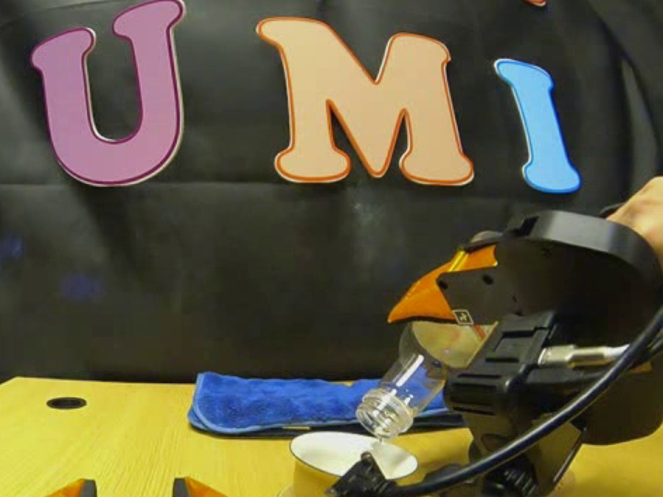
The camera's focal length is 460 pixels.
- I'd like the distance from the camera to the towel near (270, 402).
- roughly 44.5 centimeters
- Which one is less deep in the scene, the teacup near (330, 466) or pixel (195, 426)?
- the teacup near (330, 466)
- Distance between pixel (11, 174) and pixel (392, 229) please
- roughly 60.1 centimeters
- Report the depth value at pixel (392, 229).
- roughly 69.1 centimeters
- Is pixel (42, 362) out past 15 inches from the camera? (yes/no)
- yes
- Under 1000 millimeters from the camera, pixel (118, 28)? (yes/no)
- yes
